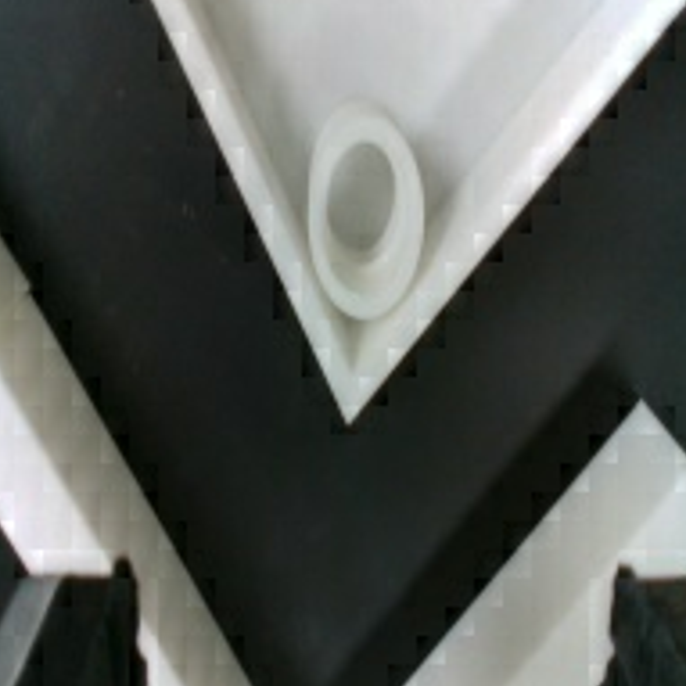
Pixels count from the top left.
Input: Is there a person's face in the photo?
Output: No, there is no face in the photo.
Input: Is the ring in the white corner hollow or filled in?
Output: The ring is hollow, with an open middle.
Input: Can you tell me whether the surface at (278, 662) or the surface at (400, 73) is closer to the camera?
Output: The surface at (400, 73).
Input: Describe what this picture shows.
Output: A close view shows the corner of a white tray-like piece with a raised oval ring inside it, on a dark surface with other white pieces nearby and dark gripper fingers at the bottom edge.
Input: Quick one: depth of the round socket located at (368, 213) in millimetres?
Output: 180 mm.
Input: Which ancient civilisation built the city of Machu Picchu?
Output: The Inca
